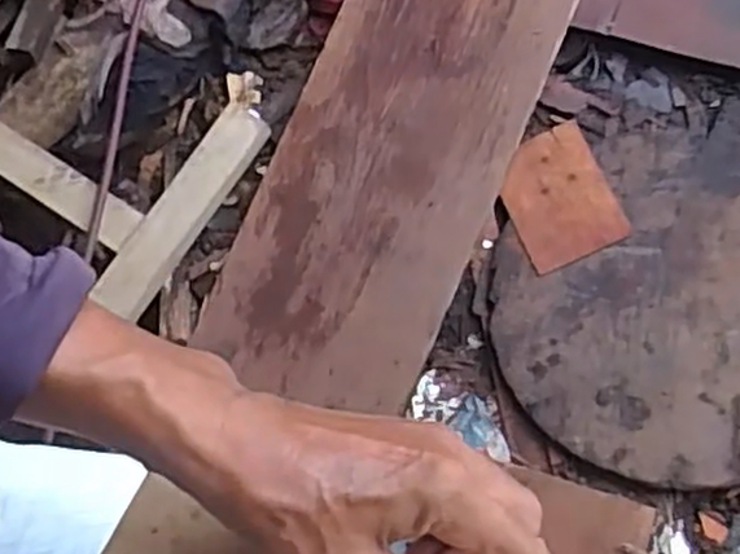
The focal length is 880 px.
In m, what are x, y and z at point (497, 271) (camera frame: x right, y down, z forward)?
(0.170, -0.008, 1.174)

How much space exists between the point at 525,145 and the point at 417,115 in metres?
0.153

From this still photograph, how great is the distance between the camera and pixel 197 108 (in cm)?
132.5

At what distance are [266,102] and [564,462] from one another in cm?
65.4

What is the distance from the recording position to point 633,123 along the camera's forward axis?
3.981 feet

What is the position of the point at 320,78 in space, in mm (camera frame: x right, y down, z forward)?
(-68, -278, 1240)

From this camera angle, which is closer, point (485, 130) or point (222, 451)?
point (222, 451)

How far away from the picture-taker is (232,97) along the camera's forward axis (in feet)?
4.251

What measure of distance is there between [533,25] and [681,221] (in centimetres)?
33.6

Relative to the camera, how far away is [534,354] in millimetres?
1128

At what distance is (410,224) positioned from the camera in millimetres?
1190

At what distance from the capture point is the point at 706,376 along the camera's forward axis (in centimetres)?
106.1

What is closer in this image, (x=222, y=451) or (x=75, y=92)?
(x=222, y=451)

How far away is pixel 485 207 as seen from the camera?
46.97 inches

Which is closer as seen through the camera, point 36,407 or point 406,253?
point 36,407

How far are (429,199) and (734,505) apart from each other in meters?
0.541

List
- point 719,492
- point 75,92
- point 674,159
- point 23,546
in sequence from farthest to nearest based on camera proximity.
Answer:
point 75,92, point 674,159, point 719,492, point 23,546

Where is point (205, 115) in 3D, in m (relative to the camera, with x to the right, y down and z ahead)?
(-0.243, -0.239, 1.323)

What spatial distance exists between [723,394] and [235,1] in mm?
861

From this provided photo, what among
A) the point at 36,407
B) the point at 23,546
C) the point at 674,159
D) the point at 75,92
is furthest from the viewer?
the point at 75,92

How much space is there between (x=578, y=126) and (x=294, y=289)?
0.449 metres

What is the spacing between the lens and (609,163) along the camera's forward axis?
1.178 meters

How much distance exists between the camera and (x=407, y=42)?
1.224 m
